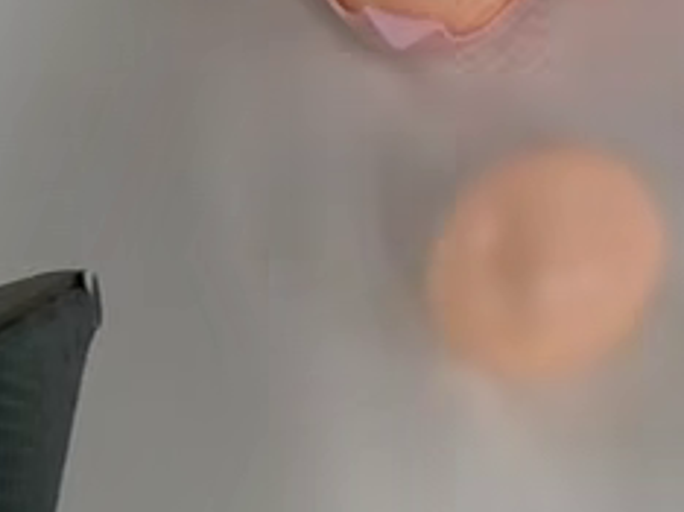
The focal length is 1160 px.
Could you tell me the width of the pale orange egg @ (545, 279)?
Answer: Around 4.0 cm across.
Along the viewing direction, how far away is the pale orange egg @ (545, 279)?
Answer: 20.1 cm from the camera.
